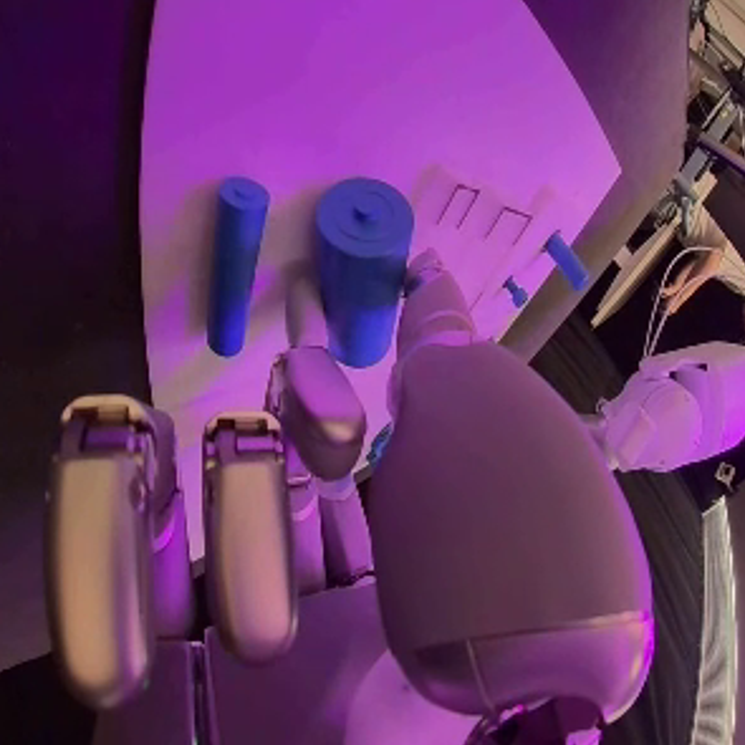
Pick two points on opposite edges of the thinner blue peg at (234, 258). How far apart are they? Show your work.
Physical span ≈ 4.9 cm
Opposite edges: (221, 354), (246, 179)
Span in the image = √((246 - 221)² + (354 - 179)²) = 177 px
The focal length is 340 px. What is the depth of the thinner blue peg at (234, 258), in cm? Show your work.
Depth = focal length · physical span / span in the image = 340 · 4.9 / 177 = 9.4 cm
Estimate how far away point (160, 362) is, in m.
0.113
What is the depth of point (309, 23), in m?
0.069
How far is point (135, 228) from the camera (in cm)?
8.0
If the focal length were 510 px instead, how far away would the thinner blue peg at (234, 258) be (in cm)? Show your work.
Depth = focal length · physical span / span in the image = 510 · 4.9 / 177 = 14.1 cm
